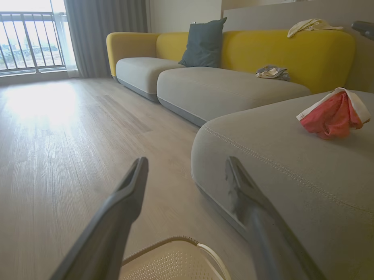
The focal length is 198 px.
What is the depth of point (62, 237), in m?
0.652
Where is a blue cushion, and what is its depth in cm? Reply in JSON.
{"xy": [203, 42], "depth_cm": 177.8}
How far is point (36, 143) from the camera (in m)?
1.236
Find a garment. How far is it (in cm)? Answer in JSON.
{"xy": [333, 115], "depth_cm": 47.7}
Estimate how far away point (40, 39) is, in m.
2.821
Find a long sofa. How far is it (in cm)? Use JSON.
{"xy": [218, 85], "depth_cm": 117.5}
